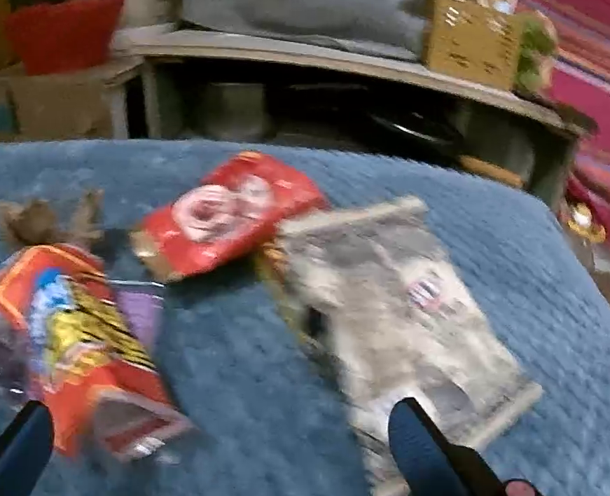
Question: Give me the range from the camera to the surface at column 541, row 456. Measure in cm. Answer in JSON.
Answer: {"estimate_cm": 15.6}

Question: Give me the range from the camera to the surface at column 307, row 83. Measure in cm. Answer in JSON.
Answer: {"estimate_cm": 77.6}

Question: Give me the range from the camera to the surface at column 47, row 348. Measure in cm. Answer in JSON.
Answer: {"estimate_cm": 13.4}

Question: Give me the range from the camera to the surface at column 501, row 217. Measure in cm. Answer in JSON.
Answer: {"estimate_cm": 31.8}

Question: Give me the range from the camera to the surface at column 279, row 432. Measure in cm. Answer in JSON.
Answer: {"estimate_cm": 15.9}

